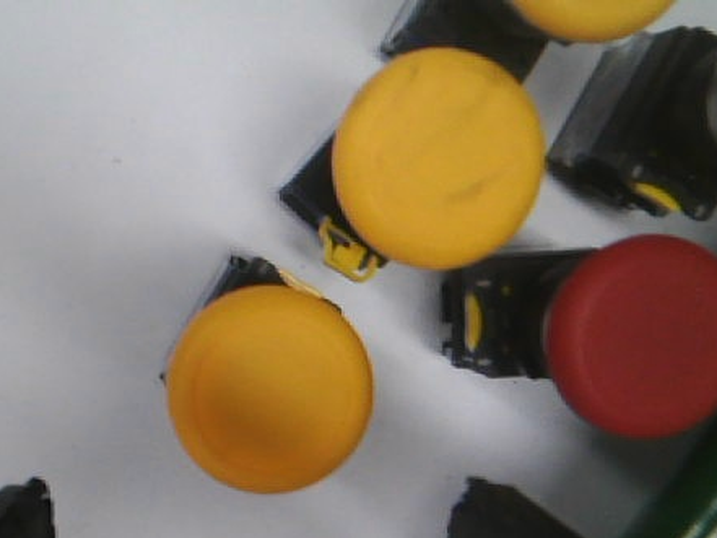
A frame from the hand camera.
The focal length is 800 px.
If a laser dot intended for the red button at (649, 317) fell on the yellow button at (270, 373), would the dot be off to the right or left of where it should be?
=> left
If someone pokes the right side of the red button at (649, 317) from the camera's perspective, does it slide closer or farther with respect to the yellow button at (270, 373)?
=> closer
